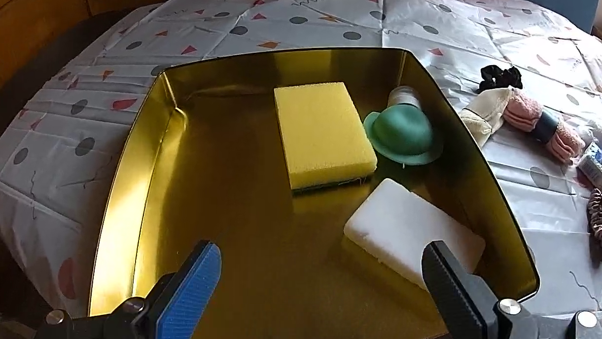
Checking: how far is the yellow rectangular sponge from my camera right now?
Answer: 23.9 cm
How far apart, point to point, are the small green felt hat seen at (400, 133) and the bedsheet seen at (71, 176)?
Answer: 33.7 cm
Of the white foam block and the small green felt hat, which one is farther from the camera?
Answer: The small green felt hat
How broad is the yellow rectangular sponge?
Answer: 6.8 cm
